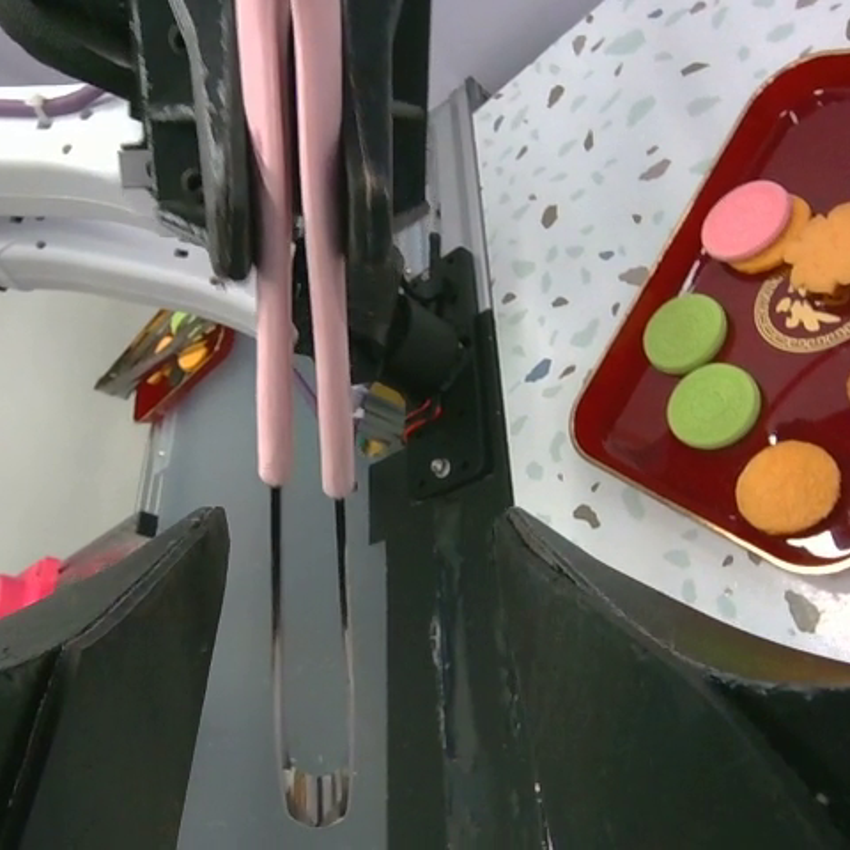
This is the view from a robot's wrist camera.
If a curtain were drawn across the photo starting from the left edge, would the green cookie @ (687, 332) be hidden before the centre is?
Answer: no
Swinging the camera to the right, is the green cookie lost from view earlier or later than the middle of the current shot?
Answer: later
